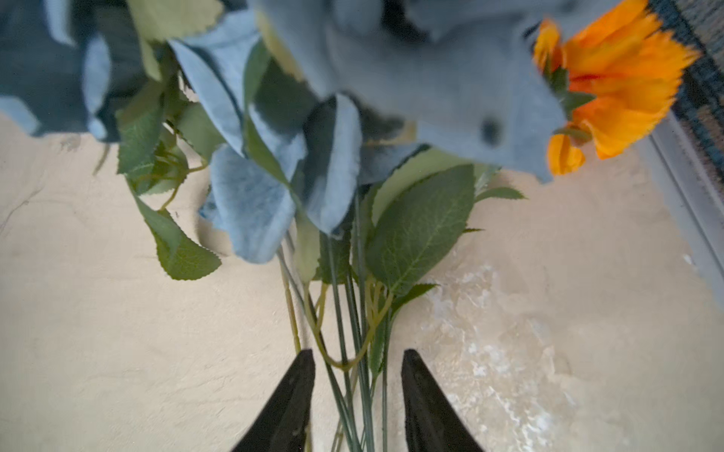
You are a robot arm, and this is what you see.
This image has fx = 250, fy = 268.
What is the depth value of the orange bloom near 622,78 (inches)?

3.7

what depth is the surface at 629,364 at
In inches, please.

4.6

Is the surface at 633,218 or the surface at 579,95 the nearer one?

surface at 579,95

